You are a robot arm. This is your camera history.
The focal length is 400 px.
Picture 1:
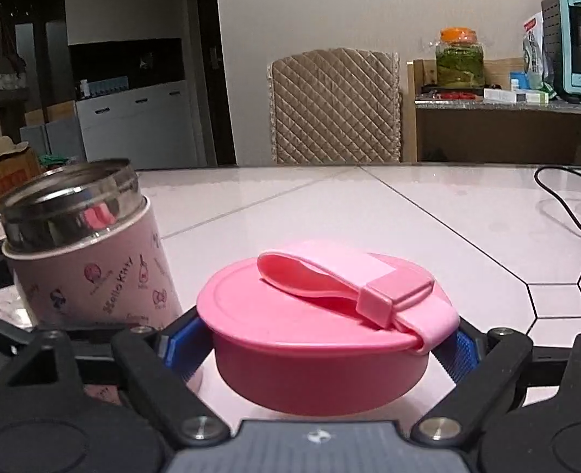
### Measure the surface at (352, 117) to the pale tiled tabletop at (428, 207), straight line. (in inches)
around 32.8 inches

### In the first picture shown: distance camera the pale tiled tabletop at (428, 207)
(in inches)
around 16.8 inches

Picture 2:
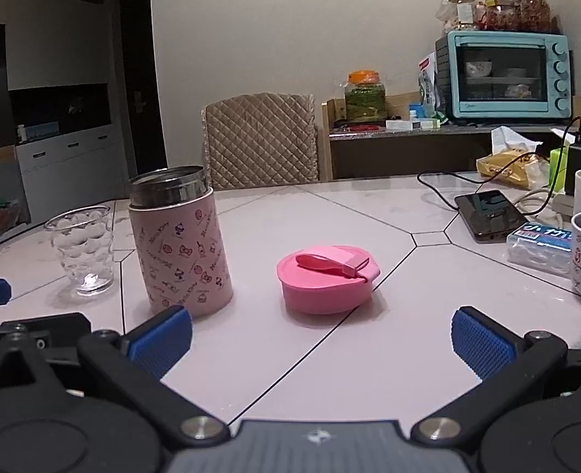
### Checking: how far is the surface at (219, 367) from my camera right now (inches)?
around 11.6 inches

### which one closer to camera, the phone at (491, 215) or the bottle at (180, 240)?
the bottle

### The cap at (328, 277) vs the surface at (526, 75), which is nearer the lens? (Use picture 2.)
the cap at (328, 277)

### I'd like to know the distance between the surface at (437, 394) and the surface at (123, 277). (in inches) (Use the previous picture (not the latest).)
around 6.5 inches

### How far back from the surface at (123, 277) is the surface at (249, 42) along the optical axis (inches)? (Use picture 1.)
around 47.5 inches

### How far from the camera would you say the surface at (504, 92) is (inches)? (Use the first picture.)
around 33.7 inches

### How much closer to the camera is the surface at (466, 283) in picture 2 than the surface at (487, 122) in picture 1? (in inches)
27.4 inches

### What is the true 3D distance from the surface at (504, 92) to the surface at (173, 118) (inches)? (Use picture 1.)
around 100.7 inches

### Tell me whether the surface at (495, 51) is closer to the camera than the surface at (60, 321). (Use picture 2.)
no

